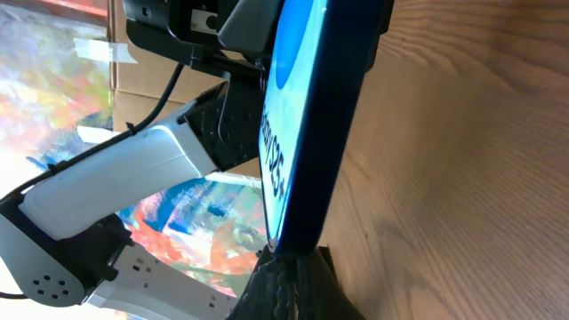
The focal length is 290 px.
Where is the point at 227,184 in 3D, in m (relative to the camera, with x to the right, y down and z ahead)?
(-0.182, 0.086, 0.965)

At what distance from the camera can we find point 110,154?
0.242m

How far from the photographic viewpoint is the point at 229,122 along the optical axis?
21.5cm

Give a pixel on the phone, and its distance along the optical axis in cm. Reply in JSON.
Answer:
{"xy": [306, 133], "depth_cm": 4.3}

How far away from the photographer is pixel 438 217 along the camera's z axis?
287 mm

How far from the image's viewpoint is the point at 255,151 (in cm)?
22.8

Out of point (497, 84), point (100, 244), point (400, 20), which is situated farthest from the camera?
point (400, 20)

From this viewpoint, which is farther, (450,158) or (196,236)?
(196,236)

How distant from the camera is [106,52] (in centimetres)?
76.2

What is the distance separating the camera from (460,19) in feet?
1.008

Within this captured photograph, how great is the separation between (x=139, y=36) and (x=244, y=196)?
0.822m

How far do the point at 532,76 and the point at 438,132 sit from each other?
104 millimetres

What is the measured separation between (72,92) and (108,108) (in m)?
0.105

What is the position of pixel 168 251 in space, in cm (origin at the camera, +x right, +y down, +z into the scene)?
(-43.1, 35.2, 109.2)

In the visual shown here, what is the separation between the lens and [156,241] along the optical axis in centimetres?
107.0

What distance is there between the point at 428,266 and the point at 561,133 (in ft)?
0.543

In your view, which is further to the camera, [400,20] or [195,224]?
[195,224]

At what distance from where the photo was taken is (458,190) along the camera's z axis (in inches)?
10.49
